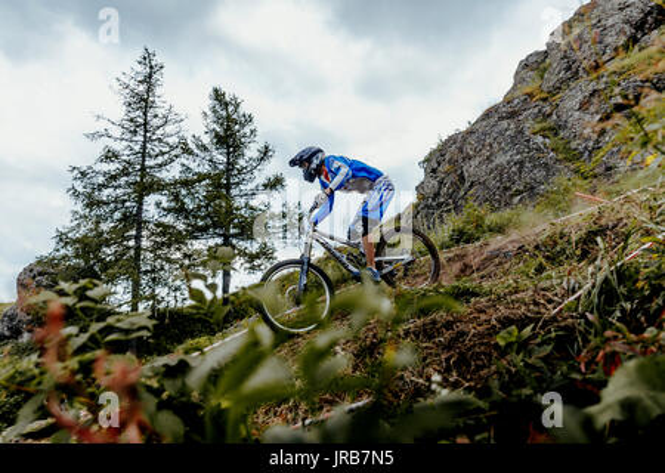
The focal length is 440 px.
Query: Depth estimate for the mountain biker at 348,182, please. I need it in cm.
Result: 446.6 cm, roughly.
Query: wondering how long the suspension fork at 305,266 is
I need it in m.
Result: Roughly 0.609 m.
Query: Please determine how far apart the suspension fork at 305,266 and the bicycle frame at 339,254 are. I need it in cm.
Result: About 59.6 cm.
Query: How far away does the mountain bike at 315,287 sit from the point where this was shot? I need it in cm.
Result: Somewhere near 411.6 cm.
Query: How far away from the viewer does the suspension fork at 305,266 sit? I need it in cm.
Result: It's roughly 375.2 cm from the lens.
